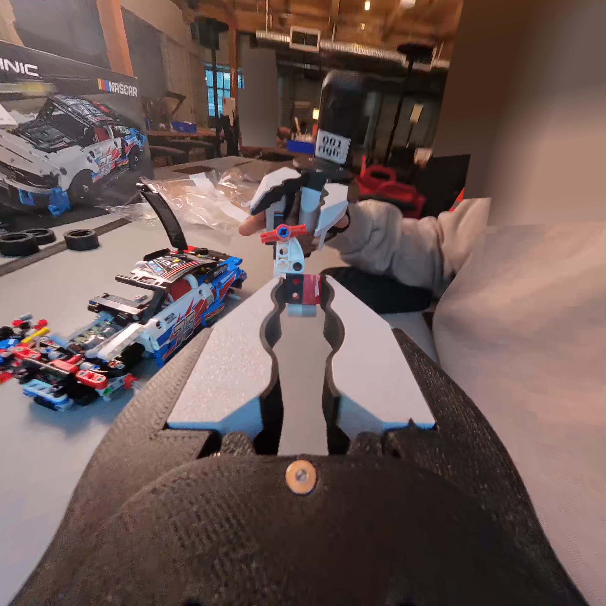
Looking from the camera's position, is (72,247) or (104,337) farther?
(72,247)

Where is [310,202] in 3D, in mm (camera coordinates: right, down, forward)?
(9, -120, 303)

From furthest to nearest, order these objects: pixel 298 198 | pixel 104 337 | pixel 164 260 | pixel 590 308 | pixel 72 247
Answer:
pixel 72 247, pixel 298 198, pixel 164 260, pixel 104 337, pixel 590 308

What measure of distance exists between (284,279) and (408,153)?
5.026 metres

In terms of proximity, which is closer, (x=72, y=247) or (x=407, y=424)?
(x=407, y=424)

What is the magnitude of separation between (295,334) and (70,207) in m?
0.530

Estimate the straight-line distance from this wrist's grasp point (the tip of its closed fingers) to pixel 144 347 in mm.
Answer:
192

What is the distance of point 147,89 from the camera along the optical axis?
12.594 feet

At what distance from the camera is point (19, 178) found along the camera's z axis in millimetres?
413

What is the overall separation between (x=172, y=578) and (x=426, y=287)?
0.440 m

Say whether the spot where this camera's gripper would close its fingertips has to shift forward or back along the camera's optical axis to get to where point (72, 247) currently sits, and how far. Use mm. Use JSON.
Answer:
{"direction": "forward", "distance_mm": 260}

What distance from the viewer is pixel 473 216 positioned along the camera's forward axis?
1.115ft

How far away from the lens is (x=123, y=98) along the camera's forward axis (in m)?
0.540

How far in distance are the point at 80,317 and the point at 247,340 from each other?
0.307 meters

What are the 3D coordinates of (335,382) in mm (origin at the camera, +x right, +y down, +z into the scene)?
(10, 23, 74)

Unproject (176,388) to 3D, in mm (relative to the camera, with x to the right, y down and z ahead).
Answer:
(-36, 24, 72)

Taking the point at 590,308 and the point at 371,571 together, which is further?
the point at 590,308

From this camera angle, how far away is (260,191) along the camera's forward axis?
231 millimetres

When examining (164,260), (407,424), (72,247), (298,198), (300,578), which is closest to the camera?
(300,578)

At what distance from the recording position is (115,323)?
24.5 cm

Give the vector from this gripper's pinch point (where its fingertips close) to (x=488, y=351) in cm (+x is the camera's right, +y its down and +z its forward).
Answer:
(17.9, 6.1, 9.2)

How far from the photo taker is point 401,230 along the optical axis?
0.380 m

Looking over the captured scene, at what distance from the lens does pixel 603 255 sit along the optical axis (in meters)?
0.179

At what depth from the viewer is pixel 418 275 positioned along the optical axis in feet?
1.303

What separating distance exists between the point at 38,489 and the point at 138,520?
0.193 metres

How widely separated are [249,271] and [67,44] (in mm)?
517

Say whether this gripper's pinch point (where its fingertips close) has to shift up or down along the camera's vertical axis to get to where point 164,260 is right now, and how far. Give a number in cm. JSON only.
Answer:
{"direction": "up", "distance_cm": 3.3}
